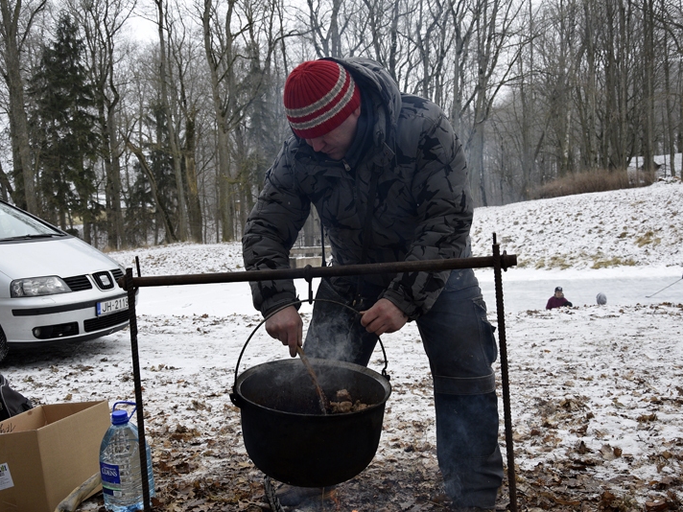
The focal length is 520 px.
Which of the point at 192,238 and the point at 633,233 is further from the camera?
the point at 192,238

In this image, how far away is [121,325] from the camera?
5.82 m

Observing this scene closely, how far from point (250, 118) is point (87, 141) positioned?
9291mm

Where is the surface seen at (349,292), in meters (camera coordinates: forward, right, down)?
(2.73, 0.04, 0.19)

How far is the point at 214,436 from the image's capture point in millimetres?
3715

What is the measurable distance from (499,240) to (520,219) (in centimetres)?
131

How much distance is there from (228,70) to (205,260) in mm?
8917

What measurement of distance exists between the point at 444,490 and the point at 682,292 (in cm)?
987

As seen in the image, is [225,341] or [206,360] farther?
[225,341]

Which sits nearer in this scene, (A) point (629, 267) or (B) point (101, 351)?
(B) point (101, 351)

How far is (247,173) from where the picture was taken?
26.4 m

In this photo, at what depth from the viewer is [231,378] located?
5150 millimetres

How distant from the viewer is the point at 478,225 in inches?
726

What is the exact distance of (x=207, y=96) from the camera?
30.8m

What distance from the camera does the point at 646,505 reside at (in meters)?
2.52

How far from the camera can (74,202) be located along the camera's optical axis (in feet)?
84.4

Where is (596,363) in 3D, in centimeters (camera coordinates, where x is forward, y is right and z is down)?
(531, 258, 109)

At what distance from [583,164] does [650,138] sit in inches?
263

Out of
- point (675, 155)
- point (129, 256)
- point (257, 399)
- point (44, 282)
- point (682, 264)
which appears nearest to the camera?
point (257, 399)

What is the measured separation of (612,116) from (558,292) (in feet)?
61.2

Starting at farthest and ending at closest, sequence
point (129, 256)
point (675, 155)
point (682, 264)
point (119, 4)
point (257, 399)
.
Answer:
point (675, 155), point (119, 4), point (129, 256), point (682, 264), point (257, 399)

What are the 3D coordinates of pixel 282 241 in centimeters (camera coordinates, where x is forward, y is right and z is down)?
(260, -29, -7)

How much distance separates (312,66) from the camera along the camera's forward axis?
7.26 feet
